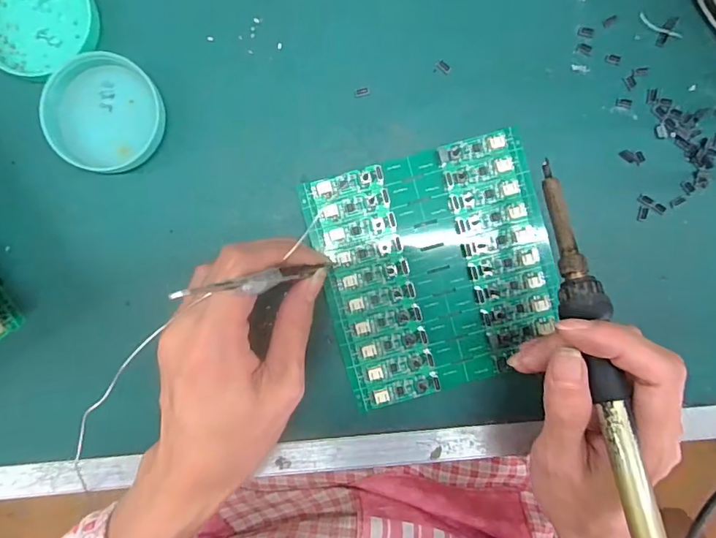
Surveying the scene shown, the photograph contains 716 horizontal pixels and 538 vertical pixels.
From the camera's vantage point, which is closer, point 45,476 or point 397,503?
point 45,476

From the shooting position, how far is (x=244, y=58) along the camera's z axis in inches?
11.31

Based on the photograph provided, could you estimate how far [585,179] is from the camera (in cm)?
29.7

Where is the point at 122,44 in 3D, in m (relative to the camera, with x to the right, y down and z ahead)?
(-0.136, -0.130, 0.283)

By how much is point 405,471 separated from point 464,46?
32.5cm

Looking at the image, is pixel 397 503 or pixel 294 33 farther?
pixel 397 503

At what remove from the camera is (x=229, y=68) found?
0.944 feet

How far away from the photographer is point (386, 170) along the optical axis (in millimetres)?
289

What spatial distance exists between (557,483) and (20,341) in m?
0.303

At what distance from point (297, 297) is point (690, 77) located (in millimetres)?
266

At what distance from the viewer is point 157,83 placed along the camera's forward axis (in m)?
0.285

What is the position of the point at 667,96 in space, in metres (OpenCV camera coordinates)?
(0.185, -0.103, 0.292)

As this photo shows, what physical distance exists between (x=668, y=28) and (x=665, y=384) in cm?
21.7

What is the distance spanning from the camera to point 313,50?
0.288m

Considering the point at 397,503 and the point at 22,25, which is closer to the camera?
the point at 22,25

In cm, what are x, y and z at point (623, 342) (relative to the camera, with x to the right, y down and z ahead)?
(11.1, 3.1, 20.5)

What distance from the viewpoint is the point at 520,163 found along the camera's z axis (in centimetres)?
29.0

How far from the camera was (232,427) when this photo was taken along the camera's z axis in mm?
217

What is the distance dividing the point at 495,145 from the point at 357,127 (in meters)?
0.082

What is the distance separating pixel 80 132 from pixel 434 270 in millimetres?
221

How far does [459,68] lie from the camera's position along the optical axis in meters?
0.290
